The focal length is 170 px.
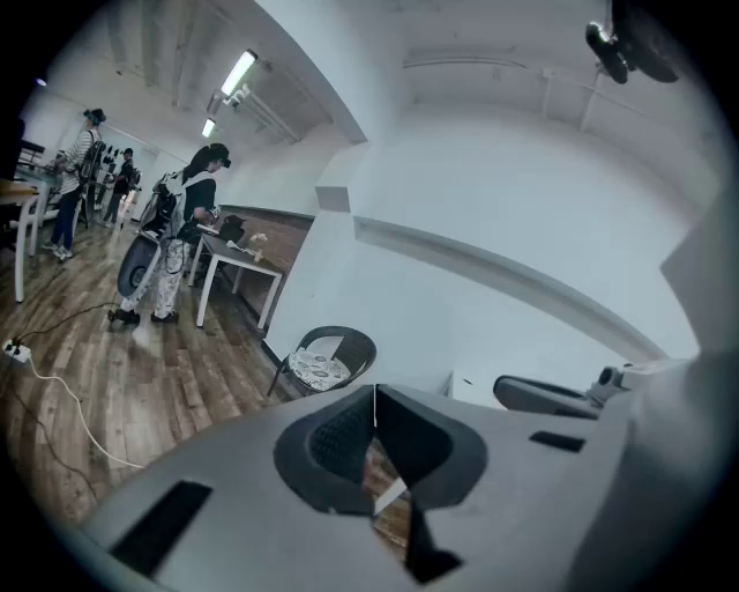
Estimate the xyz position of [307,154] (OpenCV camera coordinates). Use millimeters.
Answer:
(-905, -2030, 2017)

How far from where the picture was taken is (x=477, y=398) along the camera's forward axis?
69.5cm

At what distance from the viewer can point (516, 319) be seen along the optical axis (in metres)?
0.858

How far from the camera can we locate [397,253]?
1272 millimetres

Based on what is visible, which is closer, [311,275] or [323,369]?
[323,369]

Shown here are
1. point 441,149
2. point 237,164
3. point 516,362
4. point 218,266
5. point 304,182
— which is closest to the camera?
point 516,362

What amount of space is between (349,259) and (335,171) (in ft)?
2.531

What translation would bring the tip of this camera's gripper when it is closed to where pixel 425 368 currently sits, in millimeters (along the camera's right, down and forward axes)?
(346, 417, 946)

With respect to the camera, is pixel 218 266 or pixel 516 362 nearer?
pixel 516 362

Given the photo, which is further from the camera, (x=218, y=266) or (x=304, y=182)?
(x=218, y=266)

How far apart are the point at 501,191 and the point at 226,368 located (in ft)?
7.483

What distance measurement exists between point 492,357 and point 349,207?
1454mm

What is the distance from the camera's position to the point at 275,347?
1.474 meters

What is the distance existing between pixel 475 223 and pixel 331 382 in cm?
126.4

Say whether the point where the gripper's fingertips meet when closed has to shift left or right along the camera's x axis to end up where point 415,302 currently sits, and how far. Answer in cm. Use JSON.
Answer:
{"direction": "right", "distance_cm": 29.1}

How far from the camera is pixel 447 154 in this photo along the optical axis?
1.045m

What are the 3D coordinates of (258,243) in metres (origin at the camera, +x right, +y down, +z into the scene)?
(-1.211, -0.563, 1.643)

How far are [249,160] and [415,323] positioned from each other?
5847mm

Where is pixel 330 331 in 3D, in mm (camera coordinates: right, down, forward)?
(-305, 271, 1293)

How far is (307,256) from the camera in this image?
1456 mm

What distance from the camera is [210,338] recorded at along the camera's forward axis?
123.4 cm

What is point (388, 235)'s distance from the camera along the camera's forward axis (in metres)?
1.335

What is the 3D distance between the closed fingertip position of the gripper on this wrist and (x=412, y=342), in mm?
1078

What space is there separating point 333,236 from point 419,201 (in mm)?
711

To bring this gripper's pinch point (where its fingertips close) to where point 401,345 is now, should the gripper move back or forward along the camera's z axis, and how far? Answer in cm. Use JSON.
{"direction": "forward", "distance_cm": 104.2}

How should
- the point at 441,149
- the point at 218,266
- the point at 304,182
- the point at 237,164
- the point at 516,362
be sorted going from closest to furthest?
the point at 516,362 → the point at 441,149 → the point at 304,182 → the point at 218,266 → the point at 237,164

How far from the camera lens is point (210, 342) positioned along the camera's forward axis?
1.181 metres
